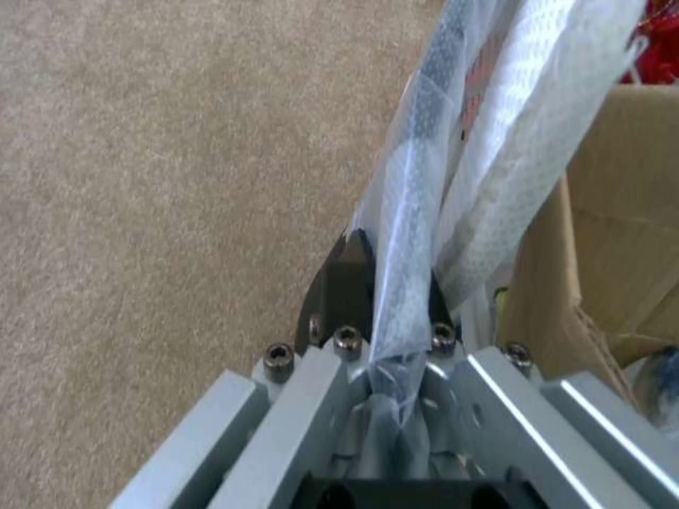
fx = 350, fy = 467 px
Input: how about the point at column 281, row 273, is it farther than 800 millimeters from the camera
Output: no
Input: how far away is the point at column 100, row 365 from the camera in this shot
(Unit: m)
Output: approx. 0.299 meters
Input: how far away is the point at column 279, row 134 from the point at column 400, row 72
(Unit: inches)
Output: approx. 7.9 inches
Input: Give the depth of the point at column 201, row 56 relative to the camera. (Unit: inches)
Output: approx. 16.9 inches
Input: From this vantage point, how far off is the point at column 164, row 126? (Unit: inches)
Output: approx. 15.2 inches
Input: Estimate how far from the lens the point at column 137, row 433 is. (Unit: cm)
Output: approx. 29.0 centimeters
